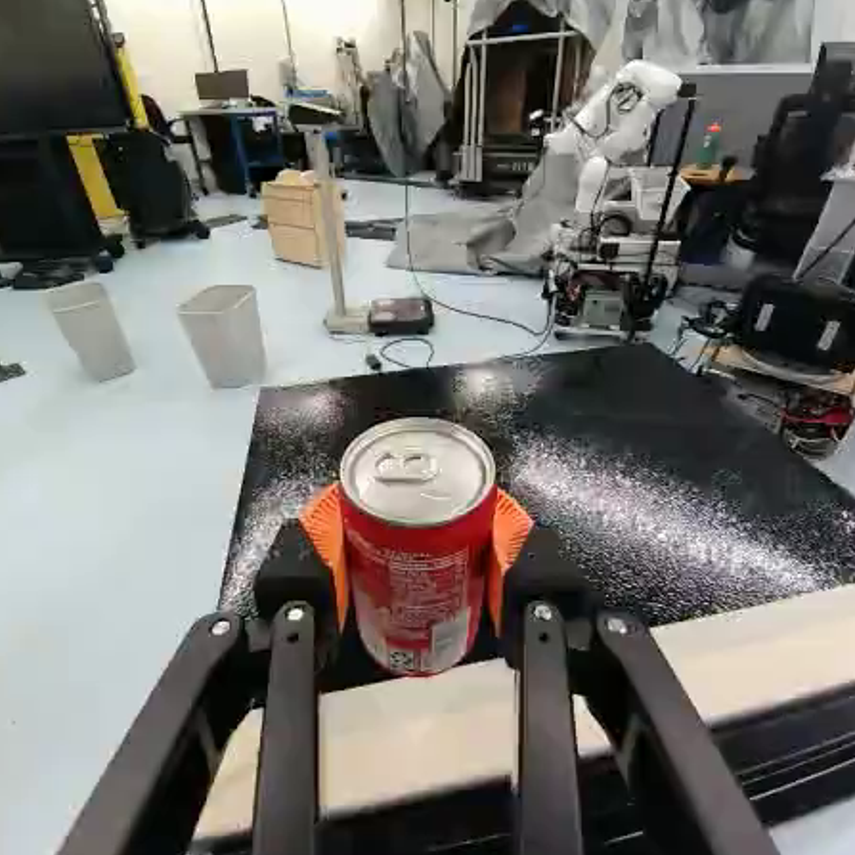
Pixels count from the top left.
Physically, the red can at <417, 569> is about 112 millimetres in length.
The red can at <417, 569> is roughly 50 millimetres across.
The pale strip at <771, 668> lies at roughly 243 millimetres from the camera.
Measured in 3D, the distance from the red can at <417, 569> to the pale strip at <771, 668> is 223 millimetres.
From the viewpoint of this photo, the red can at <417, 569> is 159 millimetres away.
